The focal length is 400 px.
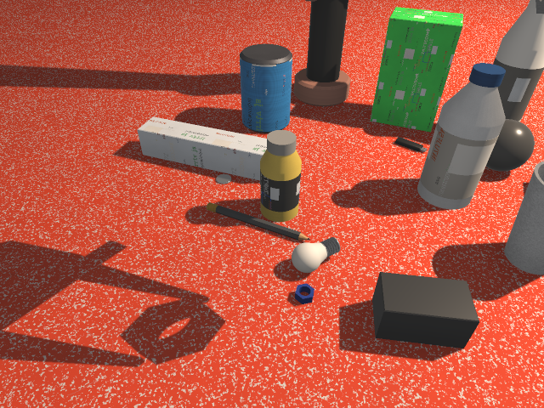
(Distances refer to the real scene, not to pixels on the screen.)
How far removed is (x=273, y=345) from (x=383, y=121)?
0.42m

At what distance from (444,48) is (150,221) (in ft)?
1.44

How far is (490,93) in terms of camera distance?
39.5 cm

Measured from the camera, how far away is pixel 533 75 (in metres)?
0.51

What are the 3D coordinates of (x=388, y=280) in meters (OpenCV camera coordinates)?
(0.098, 0.065, 0.335)

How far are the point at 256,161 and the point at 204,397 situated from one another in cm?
27.7

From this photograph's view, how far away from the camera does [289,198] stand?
430 mm

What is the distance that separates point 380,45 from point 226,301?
2.515 ft

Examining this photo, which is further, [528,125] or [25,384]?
[528,125]

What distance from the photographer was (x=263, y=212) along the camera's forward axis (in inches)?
17.90

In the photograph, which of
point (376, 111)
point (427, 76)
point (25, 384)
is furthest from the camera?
point (376, 111)

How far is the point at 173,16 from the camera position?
3.519 feet

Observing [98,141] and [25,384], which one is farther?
[98,141]

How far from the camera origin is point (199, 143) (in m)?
0.50

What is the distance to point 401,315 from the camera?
0.31 meters

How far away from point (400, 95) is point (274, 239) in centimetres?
31.9

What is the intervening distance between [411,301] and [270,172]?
7.15 inches

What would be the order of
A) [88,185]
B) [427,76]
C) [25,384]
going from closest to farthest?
[25,384] < [88,185] < [427,76]

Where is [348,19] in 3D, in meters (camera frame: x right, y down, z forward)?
(0.205, -0.498, 1.074)

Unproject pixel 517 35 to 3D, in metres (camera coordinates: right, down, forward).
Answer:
(0.305, -0.210, 0.496)

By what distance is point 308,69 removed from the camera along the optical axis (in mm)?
667

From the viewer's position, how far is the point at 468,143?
41.3 centimetres
